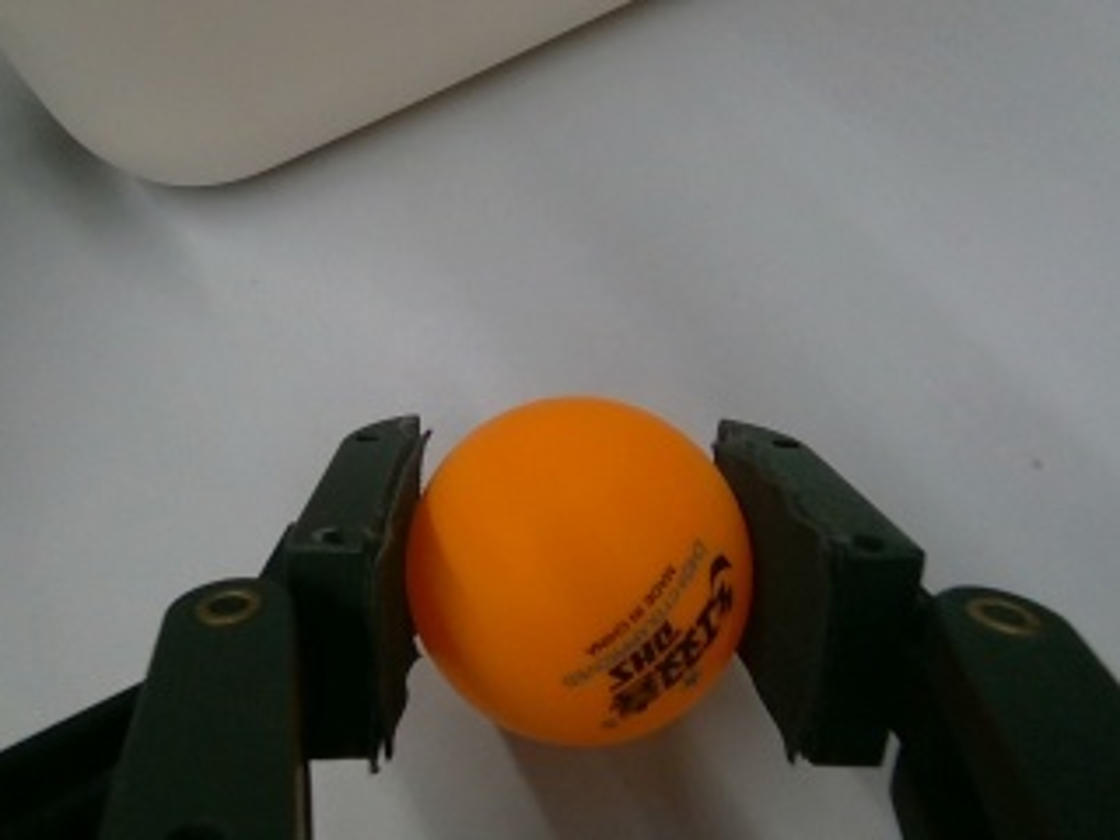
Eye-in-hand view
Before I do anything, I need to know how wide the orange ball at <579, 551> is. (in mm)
33 millimeters
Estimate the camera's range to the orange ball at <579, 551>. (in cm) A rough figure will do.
6 centimeters
